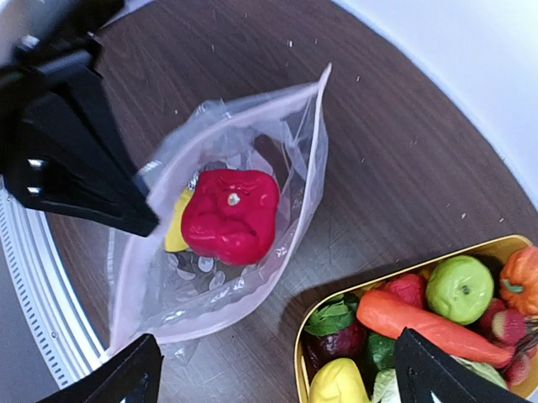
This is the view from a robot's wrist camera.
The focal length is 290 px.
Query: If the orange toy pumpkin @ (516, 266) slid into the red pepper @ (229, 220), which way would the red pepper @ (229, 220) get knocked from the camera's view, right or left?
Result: left
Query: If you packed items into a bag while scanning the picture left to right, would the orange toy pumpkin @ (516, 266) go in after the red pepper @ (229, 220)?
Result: yes
